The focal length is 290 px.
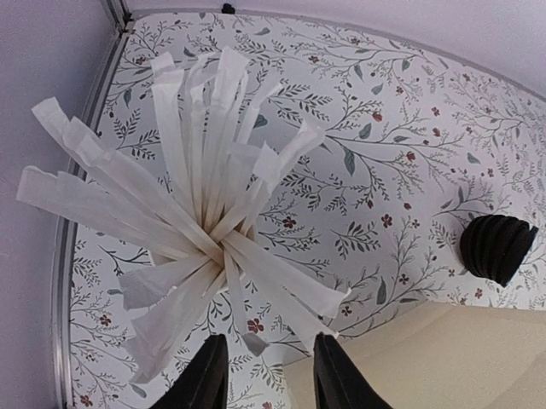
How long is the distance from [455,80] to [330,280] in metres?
0.424

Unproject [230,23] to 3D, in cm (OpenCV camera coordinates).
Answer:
(-6.3, -28.0, 40.0)

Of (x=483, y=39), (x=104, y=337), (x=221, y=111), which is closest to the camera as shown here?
(x=221, y=111)

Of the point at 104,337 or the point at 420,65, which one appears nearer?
the point at 104,337

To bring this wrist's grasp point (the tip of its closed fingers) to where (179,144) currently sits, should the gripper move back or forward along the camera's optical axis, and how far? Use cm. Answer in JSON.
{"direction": "forward", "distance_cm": 4.8}

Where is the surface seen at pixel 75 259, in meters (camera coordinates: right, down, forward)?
(-0.242, 0.073, 0.300)

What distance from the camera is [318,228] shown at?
340mm

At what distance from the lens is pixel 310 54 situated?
39.9 cm

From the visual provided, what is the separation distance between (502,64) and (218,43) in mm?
584

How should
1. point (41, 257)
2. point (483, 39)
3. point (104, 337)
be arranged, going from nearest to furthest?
1. point (104, 337)
2. point (41, 257)
3. point (483, 39)

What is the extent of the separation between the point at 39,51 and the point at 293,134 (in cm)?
35.2

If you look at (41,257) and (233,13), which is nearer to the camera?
(41,257)

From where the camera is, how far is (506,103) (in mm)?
438

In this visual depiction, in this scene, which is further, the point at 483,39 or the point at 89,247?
the point at 483,39

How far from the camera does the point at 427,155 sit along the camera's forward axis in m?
0.381

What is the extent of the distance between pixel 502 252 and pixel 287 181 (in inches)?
11.13

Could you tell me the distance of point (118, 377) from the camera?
0.274m

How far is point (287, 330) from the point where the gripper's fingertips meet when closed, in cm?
23.8

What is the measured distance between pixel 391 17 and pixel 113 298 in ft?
1.972

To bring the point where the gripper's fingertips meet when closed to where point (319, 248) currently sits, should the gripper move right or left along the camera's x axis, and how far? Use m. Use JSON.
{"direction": "right", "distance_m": 0.057}

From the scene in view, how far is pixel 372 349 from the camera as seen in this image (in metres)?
0.271

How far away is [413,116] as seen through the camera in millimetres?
394

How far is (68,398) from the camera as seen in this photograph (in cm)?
25.9

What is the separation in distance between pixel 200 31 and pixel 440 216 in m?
0.450

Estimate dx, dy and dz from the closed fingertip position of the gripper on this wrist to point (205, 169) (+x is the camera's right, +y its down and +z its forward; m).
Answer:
(-0.036, -0.069, 0.063)

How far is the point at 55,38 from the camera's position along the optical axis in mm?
274

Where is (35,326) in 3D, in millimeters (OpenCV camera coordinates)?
(-320, 172, 280)
